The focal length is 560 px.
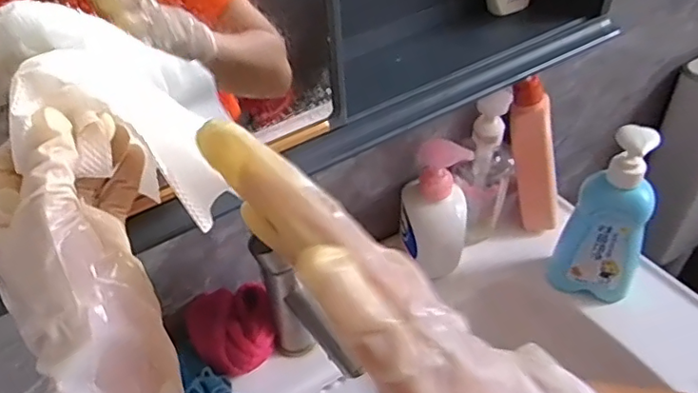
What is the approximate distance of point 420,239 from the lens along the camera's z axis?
24.66 inches

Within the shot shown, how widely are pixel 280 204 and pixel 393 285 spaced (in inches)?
2.21

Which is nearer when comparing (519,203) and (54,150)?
(54,150)

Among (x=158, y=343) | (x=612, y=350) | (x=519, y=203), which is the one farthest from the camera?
(x=519, y=203)

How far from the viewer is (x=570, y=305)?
25.18 inches

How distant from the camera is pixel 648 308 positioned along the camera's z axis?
0.658 metres

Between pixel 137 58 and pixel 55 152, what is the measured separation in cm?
13.2

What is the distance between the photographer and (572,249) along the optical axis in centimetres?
62.5

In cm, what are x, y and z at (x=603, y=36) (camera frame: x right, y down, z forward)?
(24.3, -15.4, 55.6)

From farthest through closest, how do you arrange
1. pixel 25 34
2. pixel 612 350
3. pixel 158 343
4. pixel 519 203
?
pixel 519 203 > pixel 612 350 > pixel 25 34 > pixel 158 343

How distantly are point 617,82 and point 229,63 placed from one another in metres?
0.535

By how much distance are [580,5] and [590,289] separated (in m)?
0.303

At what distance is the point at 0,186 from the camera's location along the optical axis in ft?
0.852

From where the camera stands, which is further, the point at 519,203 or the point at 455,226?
the point at 519,203

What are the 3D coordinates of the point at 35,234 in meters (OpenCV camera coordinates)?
(-0.137, 0.017, 0.234)

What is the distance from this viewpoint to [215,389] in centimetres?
54.6

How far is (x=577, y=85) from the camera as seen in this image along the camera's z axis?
2.480 feet

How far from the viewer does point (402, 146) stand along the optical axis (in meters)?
0.626

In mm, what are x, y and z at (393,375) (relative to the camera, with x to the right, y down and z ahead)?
(15, 65, 204)

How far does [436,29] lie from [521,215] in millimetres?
276

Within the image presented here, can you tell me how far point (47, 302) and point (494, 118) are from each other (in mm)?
490

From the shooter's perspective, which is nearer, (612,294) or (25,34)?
(25,34)

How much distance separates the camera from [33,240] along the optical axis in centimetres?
23.4
